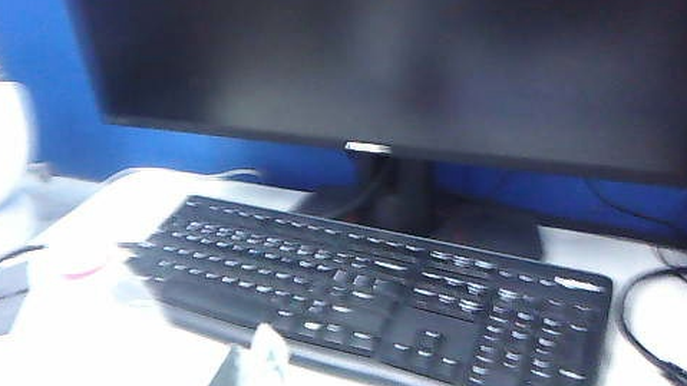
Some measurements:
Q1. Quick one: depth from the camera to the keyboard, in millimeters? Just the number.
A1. 501

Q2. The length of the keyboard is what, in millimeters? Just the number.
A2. 431

